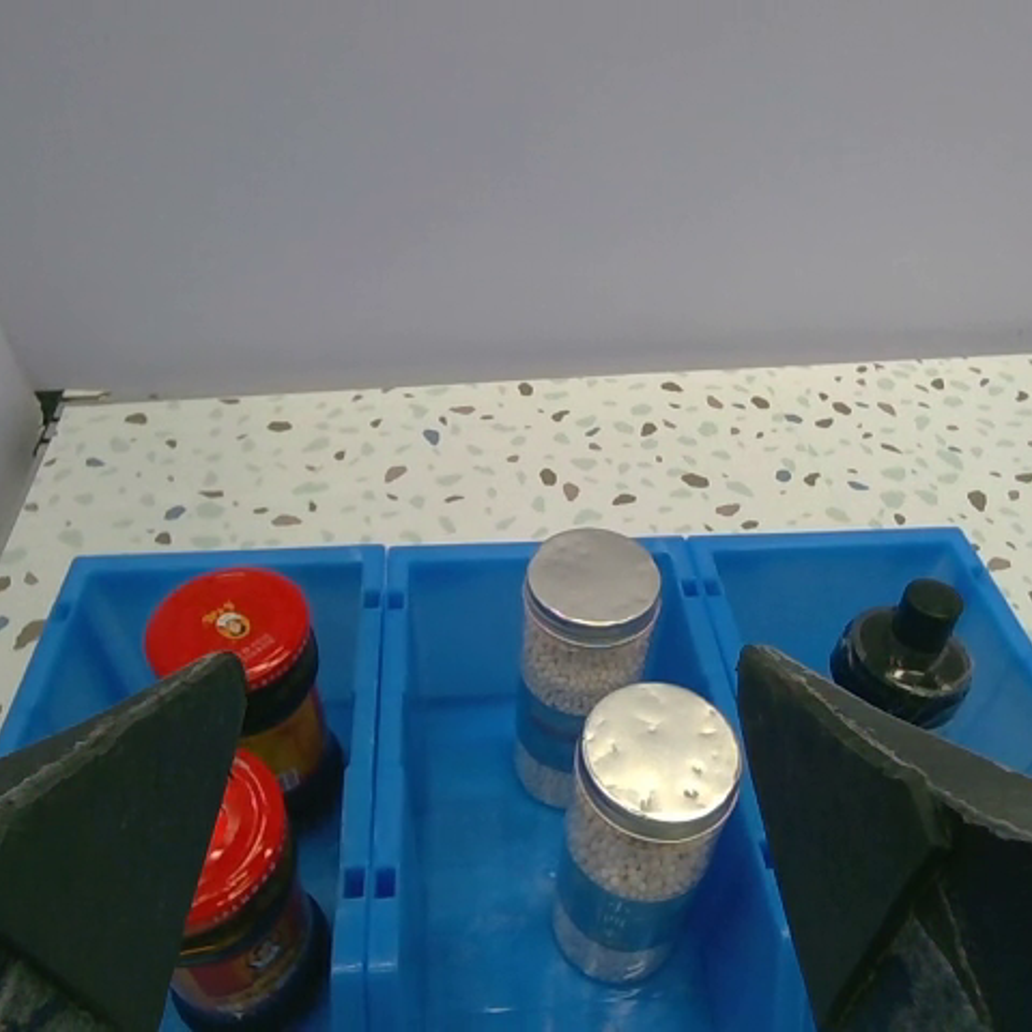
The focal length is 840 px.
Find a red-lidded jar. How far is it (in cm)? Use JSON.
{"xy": [246, 611], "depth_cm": 35.2}
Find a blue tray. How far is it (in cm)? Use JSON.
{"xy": [87, 665], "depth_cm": 39.2}
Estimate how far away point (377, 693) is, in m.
0.355
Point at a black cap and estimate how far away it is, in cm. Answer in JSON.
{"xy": [927, 611], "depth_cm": 35.6}
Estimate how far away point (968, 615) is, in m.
0.422
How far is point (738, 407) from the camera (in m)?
0.720
